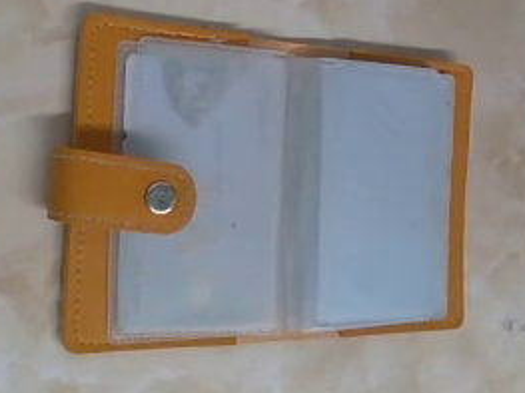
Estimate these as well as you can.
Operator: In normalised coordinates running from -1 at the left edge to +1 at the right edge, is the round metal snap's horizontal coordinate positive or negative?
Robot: negative
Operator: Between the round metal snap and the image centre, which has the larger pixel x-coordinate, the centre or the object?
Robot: the centre
